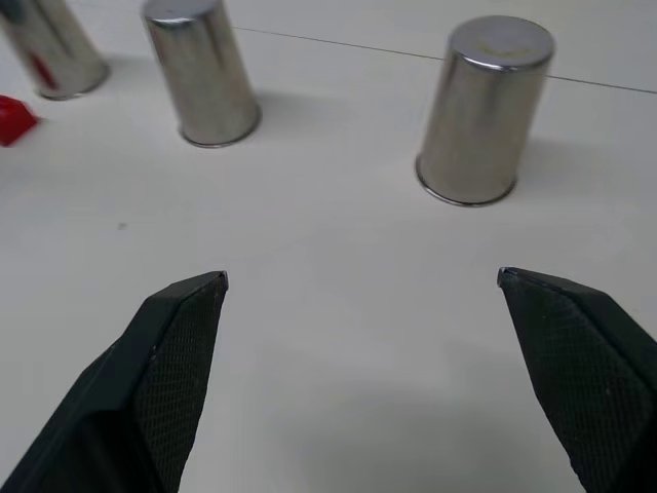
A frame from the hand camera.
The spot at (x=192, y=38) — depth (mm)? 218
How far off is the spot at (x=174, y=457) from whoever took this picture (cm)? 6.8
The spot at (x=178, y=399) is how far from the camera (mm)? 70
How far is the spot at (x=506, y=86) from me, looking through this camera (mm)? 176
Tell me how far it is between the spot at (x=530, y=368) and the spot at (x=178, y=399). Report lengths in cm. 7.3
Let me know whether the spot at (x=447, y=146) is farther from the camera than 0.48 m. nope
